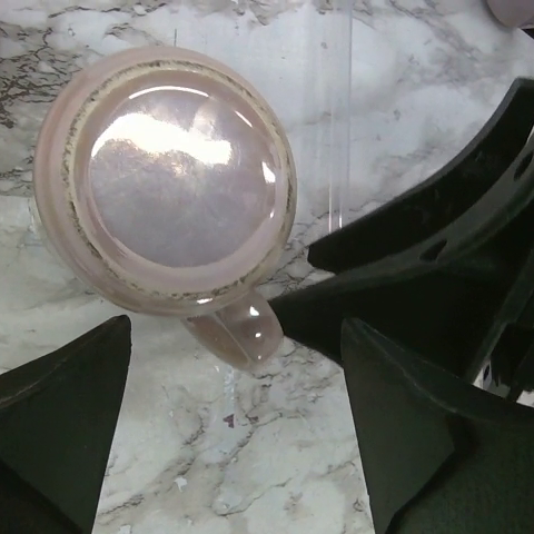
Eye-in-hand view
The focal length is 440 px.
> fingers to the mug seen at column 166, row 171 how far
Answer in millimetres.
56
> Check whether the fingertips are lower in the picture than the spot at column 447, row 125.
yes
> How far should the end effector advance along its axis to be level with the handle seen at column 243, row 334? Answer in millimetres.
8
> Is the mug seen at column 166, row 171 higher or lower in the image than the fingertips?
higher
